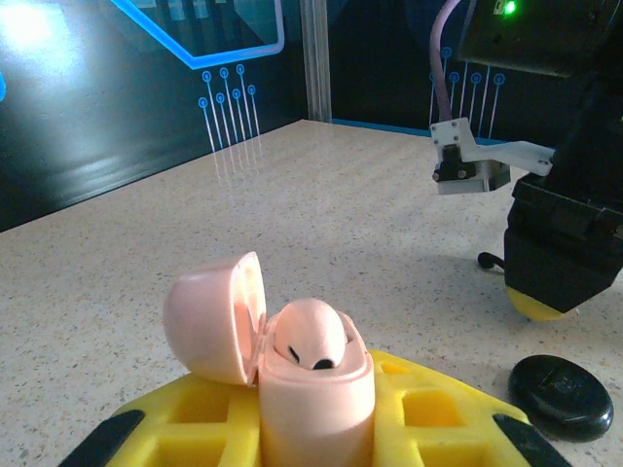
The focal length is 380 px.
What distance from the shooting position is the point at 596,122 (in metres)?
0.193

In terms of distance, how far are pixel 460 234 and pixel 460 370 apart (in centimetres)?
17.1

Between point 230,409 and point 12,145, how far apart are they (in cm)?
54.3

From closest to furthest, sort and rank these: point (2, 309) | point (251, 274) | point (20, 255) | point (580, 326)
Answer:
point (251, 274) → point (580, 326) → point (2, 309) → point (20, 255)

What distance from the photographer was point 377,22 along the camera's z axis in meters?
0.689

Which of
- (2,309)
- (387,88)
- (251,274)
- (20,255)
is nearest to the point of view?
(251,274)

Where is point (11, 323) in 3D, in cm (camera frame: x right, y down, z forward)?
(-25.3, 7.6, 31.6)

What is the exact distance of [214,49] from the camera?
24.68 inches

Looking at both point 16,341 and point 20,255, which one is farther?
point 20,255

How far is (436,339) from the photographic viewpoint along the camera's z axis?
267 mm

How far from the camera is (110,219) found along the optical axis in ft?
1.557

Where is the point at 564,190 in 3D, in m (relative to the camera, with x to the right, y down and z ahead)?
(0.135, -0.023, 0.201)

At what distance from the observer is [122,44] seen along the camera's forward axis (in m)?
0.518

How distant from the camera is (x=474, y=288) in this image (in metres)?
0.310

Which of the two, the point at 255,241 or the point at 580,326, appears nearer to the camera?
the point at 580,326

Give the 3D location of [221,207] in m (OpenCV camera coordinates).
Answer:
(-0.113, -0.032, 0.478)

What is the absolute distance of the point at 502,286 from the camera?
0.309 m

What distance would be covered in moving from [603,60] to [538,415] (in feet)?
0.608

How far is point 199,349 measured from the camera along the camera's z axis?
0.061m

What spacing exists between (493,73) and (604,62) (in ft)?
1.540

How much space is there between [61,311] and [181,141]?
373 mm

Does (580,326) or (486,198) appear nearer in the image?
(580,326)

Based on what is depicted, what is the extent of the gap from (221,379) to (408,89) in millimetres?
732
